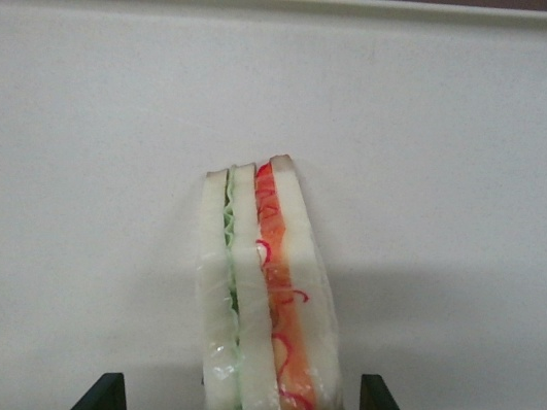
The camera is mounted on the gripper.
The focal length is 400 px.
Along the gripper's pointing direction, how far is the fingertip plane from the tray at (439, 128)? No need to be exact.
Answer:
7 cm
Find the left/right offset of the tray at (439, 128) relative to the tips of the gripper. No need to be exact.
Answer:
10 cm to the right
quick one: wrist camera frame, up or down for the fingers to point at the tray at (439, 128)
Answer:
up
